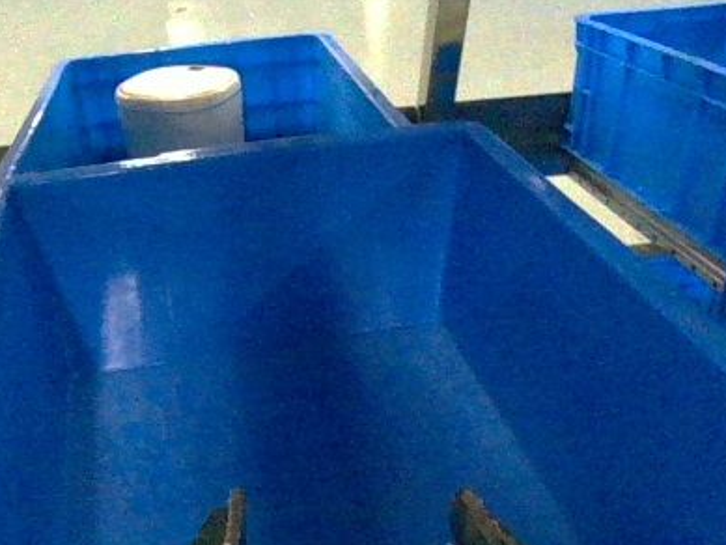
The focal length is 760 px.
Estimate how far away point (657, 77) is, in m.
0.787
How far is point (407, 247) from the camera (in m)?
0.595
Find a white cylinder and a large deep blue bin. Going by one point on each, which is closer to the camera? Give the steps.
White cylinder: pixel (180, 107), depth: about 82.6 cm
Large deep blue bin: pixel (349, 331), depth: about 63.4 cm
Compare the depths: 63.4 < 82.6
Closer: large deep blue bin
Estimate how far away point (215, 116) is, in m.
0.844
